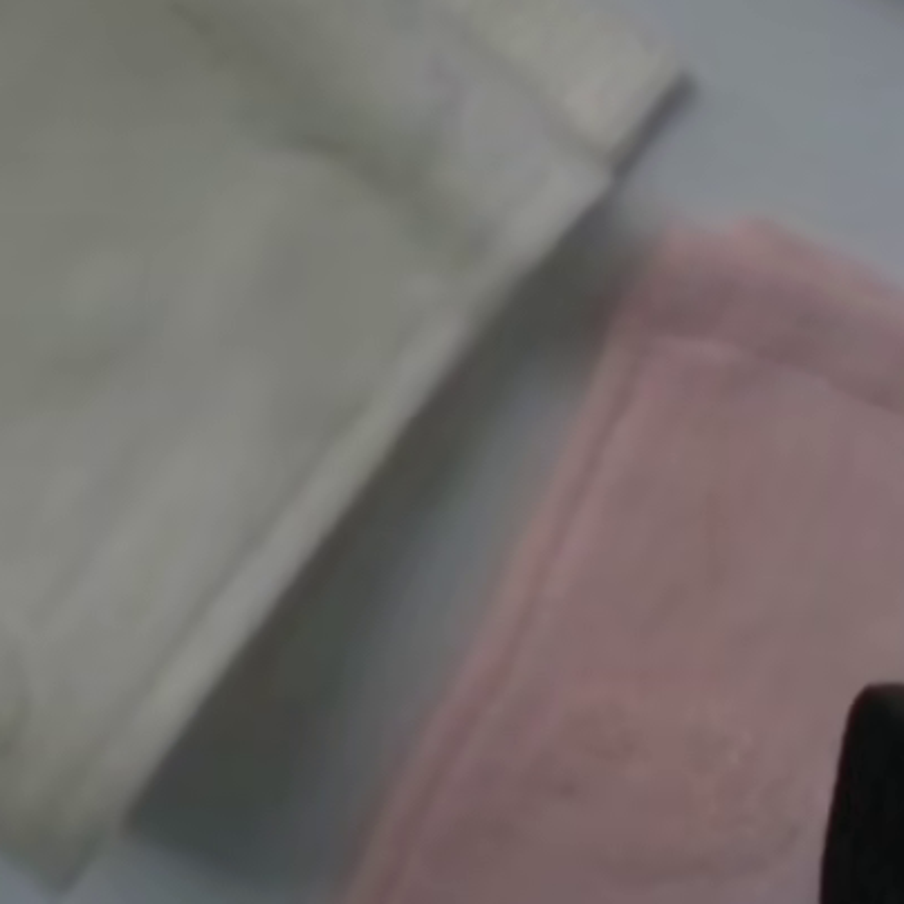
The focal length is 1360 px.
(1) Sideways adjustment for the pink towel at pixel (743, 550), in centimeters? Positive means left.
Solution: -6.4
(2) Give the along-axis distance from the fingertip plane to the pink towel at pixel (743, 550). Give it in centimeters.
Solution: 6.0
